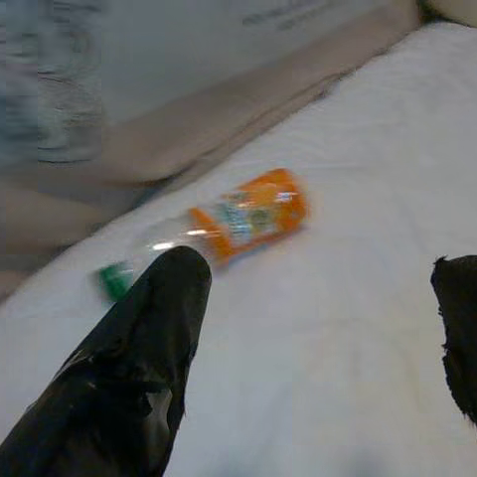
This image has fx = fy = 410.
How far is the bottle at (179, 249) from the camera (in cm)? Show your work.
Physical size ≈ 17.5 cm
Edges: (101, 286), (302, 192)
Size in pixels = √((302 - 101)² + (286 - 192)²) = 222 px
Distance = focal length × physical size / size in pixels = 410 × 17.5 / 222 = 32.3 cm
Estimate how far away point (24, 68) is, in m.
0.316
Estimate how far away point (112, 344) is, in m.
0.065
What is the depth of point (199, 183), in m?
0.436
